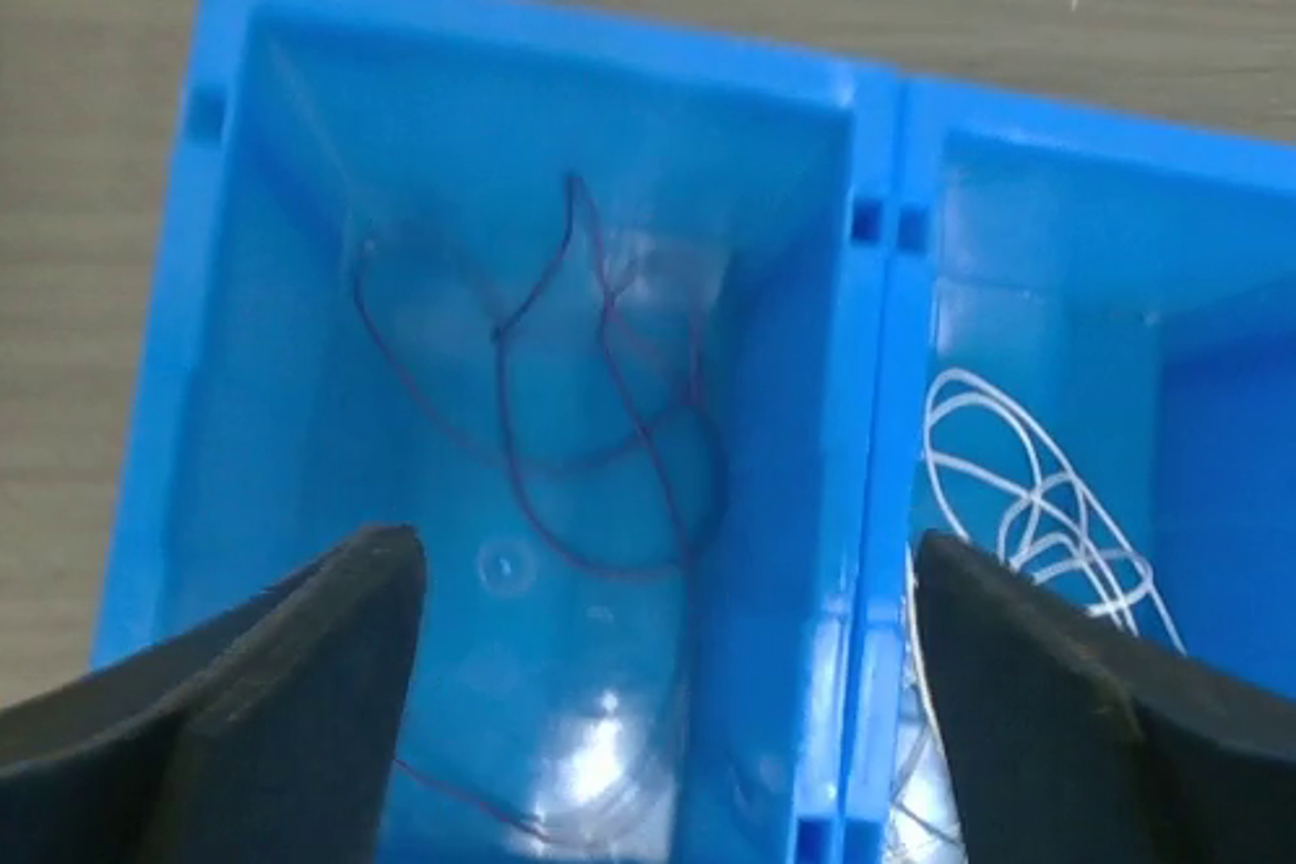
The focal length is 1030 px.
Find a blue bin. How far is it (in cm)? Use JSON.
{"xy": [412, 165], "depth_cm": 28.1}
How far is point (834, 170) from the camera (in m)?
0.237
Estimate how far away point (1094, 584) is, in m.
0.337
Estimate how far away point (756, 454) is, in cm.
28.3
